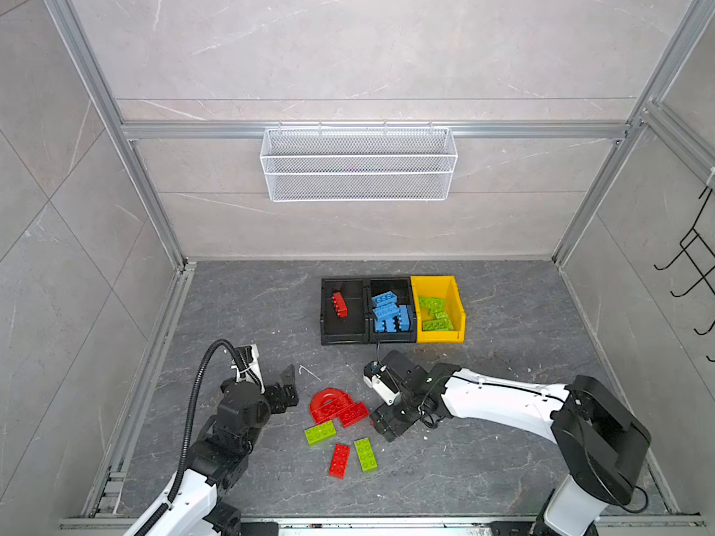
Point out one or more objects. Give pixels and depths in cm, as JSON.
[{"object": "red lego", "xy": [340, 459], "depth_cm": 83.7}, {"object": "yellow plastic bin", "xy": [439, 308], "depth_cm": 110.6}, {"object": "green lego", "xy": [433, 306], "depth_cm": 109.4}, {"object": "green lego", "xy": [439, 321], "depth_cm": 105.5}, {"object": "green lego", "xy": [322, 432], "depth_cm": 87.4}, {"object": "white wire mesh basket", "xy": [291, 171], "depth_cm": 95.6}]
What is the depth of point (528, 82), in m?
0.88
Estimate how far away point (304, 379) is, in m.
0.98
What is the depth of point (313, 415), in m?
0.90
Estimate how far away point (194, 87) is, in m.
0.88
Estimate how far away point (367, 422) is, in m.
0.90
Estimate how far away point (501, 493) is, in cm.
81.3
